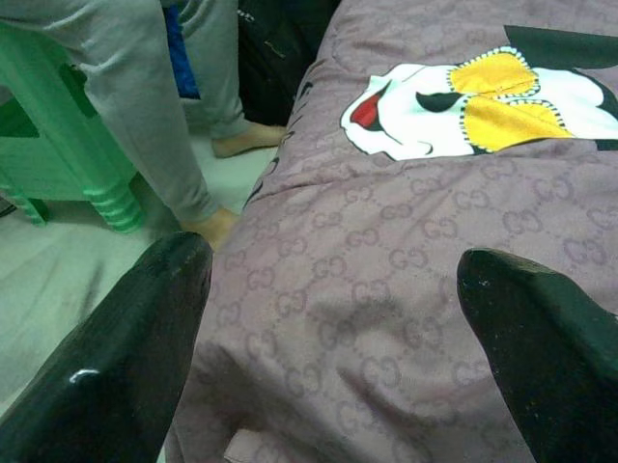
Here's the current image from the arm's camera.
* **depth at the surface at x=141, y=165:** 694mm
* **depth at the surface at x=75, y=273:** 882mm
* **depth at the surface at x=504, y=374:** 80mm
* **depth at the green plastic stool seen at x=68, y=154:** 818mm
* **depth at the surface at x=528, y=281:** 74mm
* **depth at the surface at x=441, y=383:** 149mm
